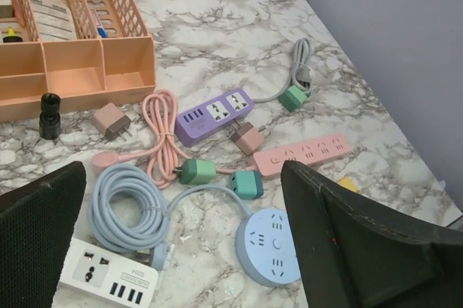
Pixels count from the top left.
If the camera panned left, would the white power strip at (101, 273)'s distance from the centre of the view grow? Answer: no
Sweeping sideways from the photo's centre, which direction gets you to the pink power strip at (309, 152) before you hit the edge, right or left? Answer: right
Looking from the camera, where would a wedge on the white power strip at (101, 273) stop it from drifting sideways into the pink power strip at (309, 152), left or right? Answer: right
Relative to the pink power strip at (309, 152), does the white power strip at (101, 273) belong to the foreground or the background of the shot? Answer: the foreground
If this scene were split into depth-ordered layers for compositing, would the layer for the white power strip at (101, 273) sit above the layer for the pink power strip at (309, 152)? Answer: yes
